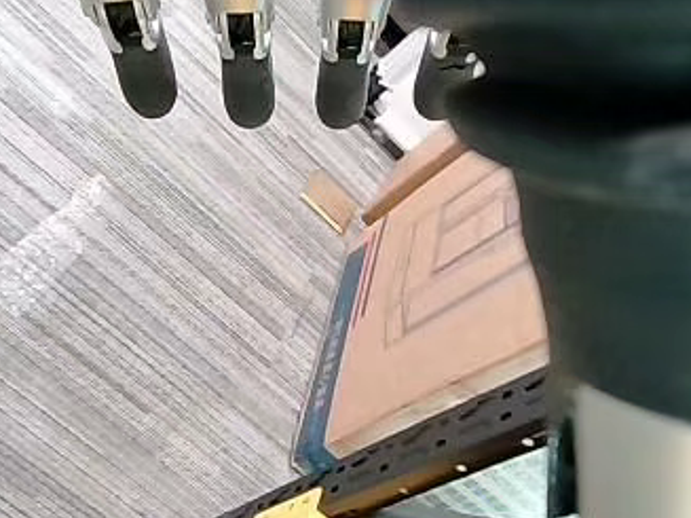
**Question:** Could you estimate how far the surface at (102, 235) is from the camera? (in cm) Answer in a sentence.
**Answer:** The surface at (102, 235) is at a depth of 78.6 cm.

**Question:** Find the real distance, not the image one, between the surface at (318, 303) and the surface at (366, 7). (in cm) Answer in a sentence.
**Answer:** The surface at (318, 303) and the surface at (366, 7) are 90.8 cm apart.

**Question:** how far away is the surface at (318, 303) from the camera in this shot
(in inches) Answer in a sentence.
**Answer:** From the lens, the surface at (318, 303) is about 40.6 in away.

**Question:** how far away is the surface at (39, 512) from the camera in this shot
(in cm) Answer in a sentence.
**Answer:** From the viewpoint of this photo, the surface at (39, 512) is 57.7 cm away.

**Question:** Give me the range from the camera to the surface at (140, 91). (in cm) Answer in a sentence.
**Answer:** From the lens, the surface at (140, 91) is about 15.9 cm away.

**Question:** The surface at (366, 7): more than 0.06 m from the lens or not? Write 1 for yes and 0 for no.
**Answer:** 1

